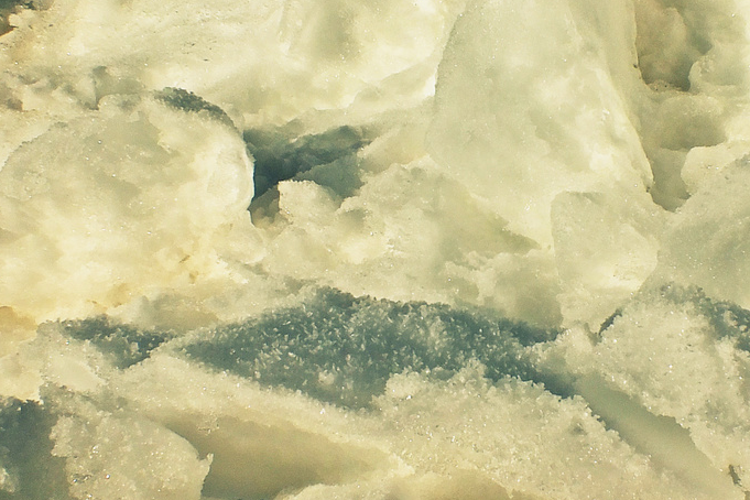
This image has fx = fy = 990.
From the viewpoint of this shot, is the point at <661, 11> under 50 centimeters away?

No

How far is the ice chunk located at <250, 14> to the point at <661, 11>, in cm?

38.9

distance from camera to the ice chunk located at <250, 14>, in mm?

952

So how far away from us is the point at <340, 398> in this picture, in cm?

54.0

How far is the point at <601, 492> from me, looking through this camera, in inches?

19.9

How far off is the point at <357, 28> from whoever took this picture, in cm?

93.4

